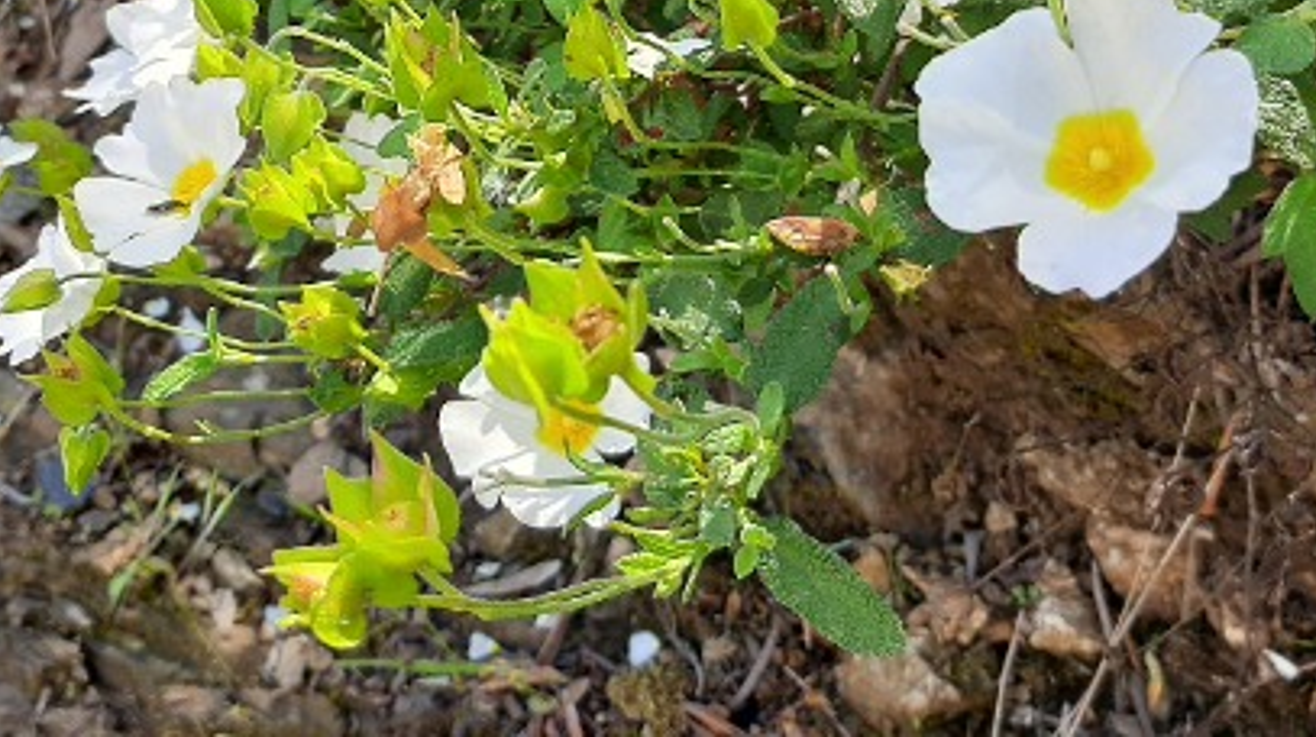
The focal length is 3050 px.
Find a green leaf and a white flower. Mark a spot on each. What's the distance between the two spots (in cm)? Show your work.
Green leaf: at (829, 593), depth ~ 38.9 cm
White flower: at (1088, 130), depth ~ 37.0 cm
Difference in the image plane ~ 6.7 cm
Depth difference = 38.9 - 37.0 = 1.9 cm
Straight-line distance = sqrt(difference in the image plane**2 + depth difference**2) = sqrt(6.7**2 + 1.9**2) = 7.0 cm
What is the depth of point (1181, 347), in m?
0.50
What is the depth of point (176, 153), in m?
0.42
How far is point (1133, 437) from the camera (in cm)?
53.2
